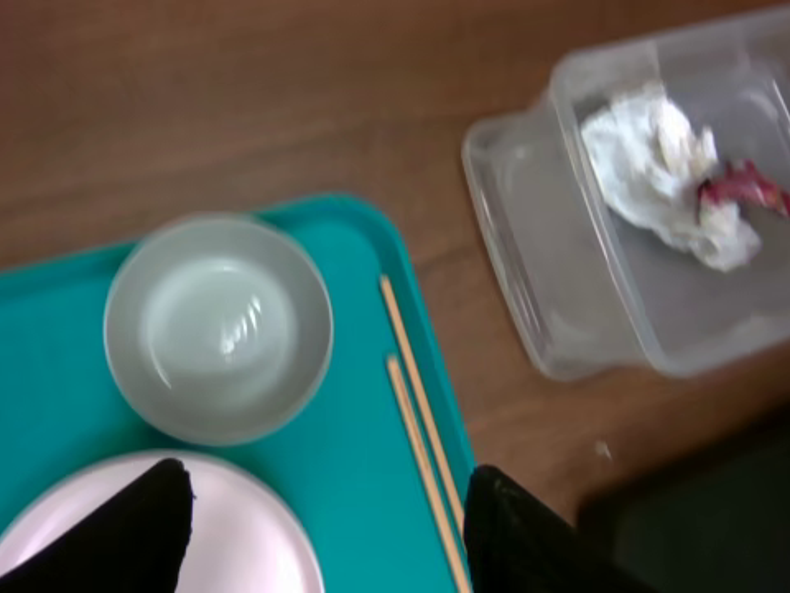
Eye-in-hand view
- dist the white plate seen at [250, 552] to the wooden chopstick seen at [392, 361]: 14.2 cm
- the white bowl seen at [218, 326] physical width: 11.9 cm
